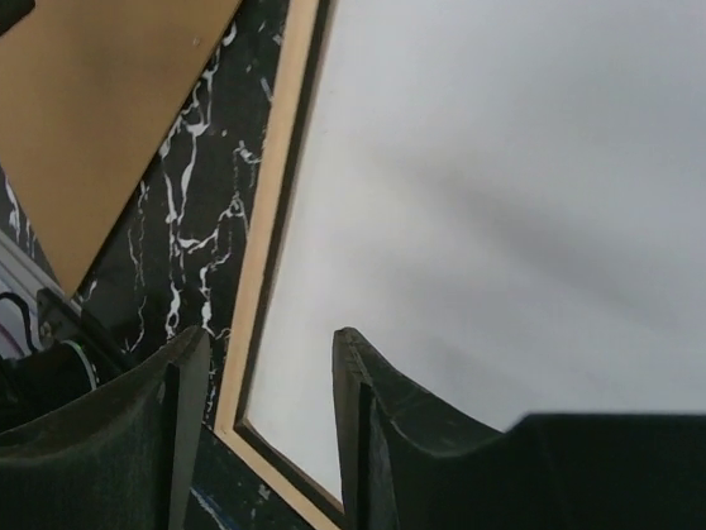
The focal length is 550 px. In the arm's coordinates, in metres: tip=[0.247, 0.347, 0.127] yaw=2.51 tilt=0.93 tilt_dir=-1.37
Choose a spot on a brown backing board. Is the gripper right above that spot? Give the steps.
Brown backing board: pixel (311, 501)
Going straight down, the gripper lands at: (462, 258)
Gap right in the picture ~ -0.068 m
Gap up in the picture ~ -0.151 m
Picture right, in the arm's axes = (cos(yaw), sin(yaw)) = (cos(2.51), sin(2.51)) = (-0.807, 0.590)
Picture up, in the arm's axes = (-sin(yaw), cos(yaw)) = (-0.590, -0.807)
Move = gap right * picture right + gap up * picture up = -0.068 * (-0.807, 0.590) + (-0.151) * (-0.590, -0.807) = (0.144, 0.082) m
New position = tip + move = (0.247, 0.347) + (0.144, 0.082) = (0.391, 0.429) m
Distance to move = sqrt(0.144**2 + 0.082**2) = 0.166 m
Lined up (within 0.02 m)? 0.166 >= 0.02, so no
